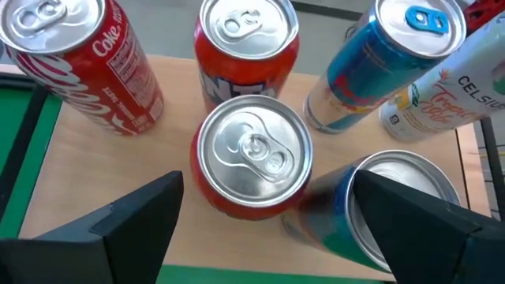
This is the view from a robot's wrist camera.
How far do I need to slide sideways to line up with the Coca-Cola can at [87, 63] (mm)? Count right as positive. -97
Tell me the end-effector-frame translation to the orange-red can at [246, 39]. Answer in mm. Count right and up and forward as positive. (-14, 58, 52)
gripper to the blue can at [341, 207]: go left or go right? right
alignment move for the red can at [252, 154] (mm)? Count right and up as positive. (-10, 8)
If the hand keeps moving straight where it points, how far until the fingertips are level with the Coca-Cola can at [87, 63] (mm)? 43
